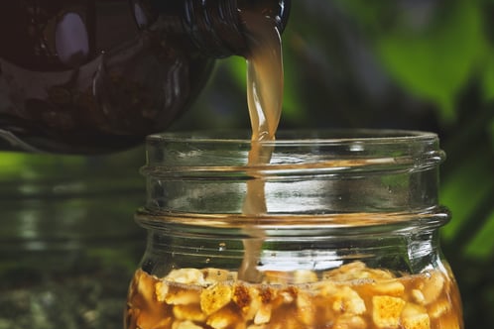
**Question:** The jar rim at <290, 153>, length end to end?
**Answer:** 69 mm

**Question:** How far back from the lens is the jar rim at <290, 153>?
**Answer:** 413 mm

